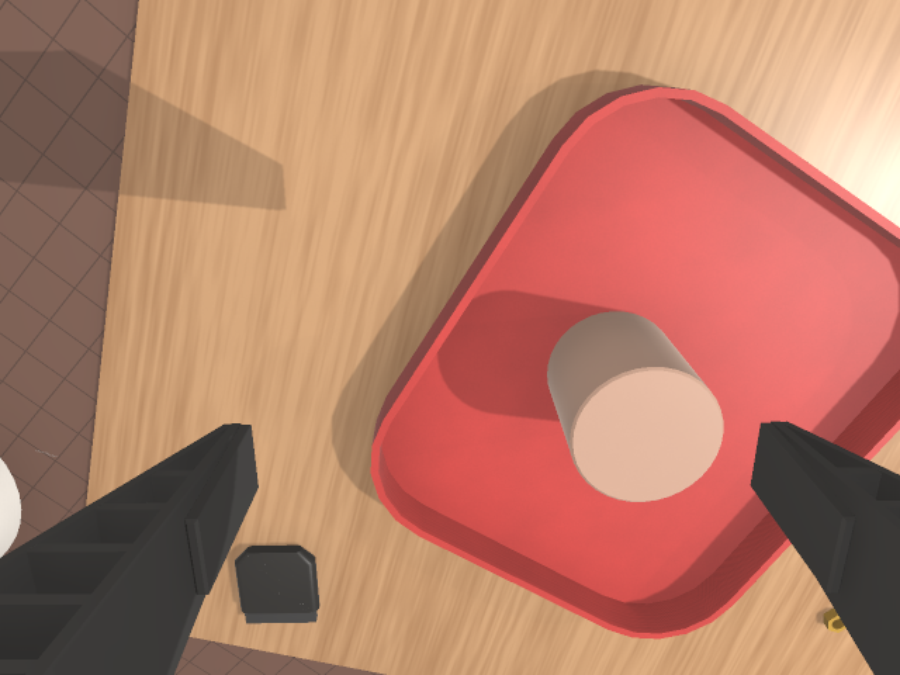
Fingertips: closer than 4 cm to the cylinder at <632, 408>?
nope
what's the in-plane offset to the nut at <833, 620> from the tool tip's line
(Unit: centimeters)
right: 17.2 cm, down: 17.5 cm
sideways offset the plug at <277, 584> vs gripper
(Unit: centimeters)
left: 9.0 cm
What distance is the tray at <716, 286> from the robot's fingertips? (Unit: centimeters)
approximately 17.3 cm
how much do i slide the jaws over and up or down so they're lined up on the point at <834, 42>
(Unit: centimeters)
right: 12.4 cm, up: 8.1 cm
